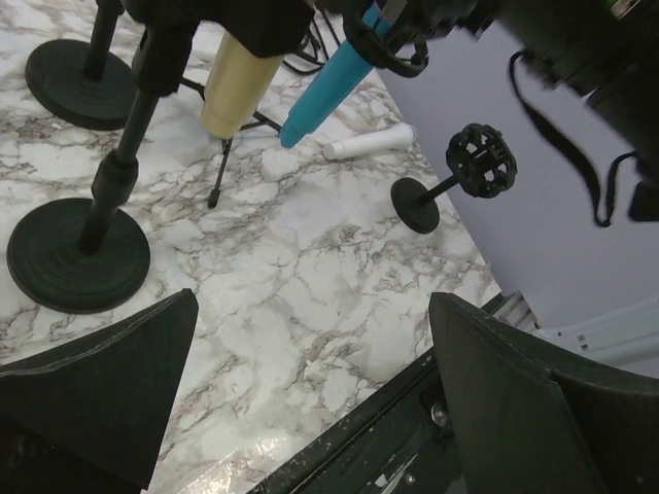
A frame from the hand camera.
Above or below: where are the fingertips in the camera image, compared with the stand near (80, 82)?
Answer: The fingertips appear below the stand near (80, 82) in the camera image.
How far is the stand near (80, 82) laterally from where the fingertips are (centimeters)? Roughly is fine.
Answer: Roughly 25cm to the left for the stand near (80, 82).
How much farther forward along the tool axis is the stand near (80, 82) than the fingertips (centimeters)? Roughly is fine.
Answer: About 32cm, forward only.
